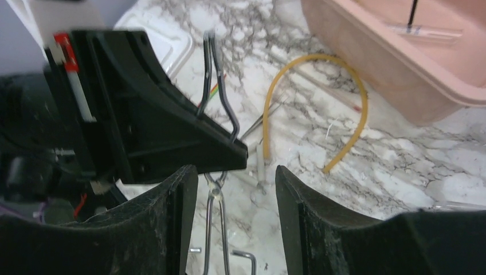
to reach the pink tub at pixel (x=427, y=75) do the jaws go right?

yes

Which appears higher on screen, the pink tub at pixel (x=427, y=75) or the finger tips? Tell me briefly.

The pink tub at pixel (x=427, y=75) is higher in the picture.

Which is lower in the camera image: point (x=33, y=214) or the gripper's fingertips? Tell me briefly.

In the camera image, point (x=33, y=214) appears lower than the gripper's fingertips.

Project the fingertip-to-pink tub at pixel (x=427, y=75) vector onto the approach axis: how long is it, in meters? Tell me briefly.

0.105 metres in the pointing direction.

